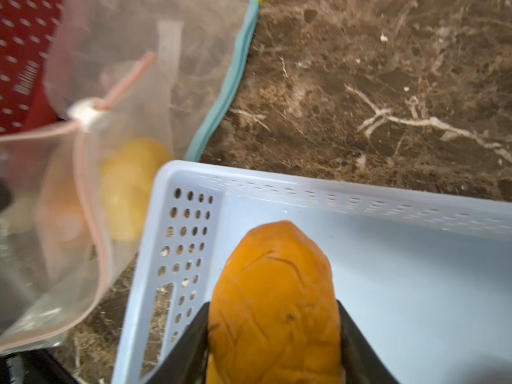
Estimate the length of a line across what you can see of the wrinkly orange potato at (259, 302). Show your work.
Physical size ≈ 4.4 cm
Endpoints: (211, 302), (336, 302)
Apparent size = 336 − 211 = 125 px
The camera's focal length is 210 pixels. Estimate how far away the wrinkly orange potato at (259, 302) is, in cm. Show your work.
Distance = focal length × physical size ÷ apparent size = 210 × 4.4 ÷ 125 = 7.4 cm
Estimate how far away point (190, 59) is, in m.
0.280
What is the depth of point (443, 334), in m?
0.169
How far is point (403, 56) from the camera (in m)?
0.210
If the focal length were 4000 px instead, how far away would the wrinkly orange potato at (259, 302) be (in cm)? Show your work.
Distance = focal length × physical size ÷ apparent size = 4000 × 4.4 ÷ 125 = 140.8 cm
